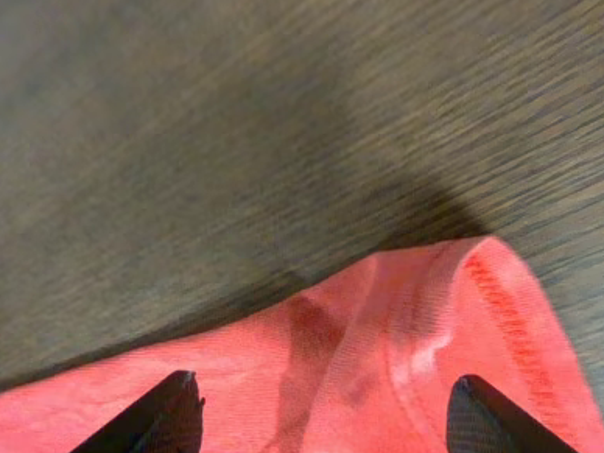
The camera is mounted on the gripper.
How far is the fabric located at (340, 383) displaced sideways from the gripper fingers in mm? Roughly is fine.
4 millimetres right
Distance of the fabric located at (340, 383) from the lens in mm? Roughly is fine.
123 millimetres
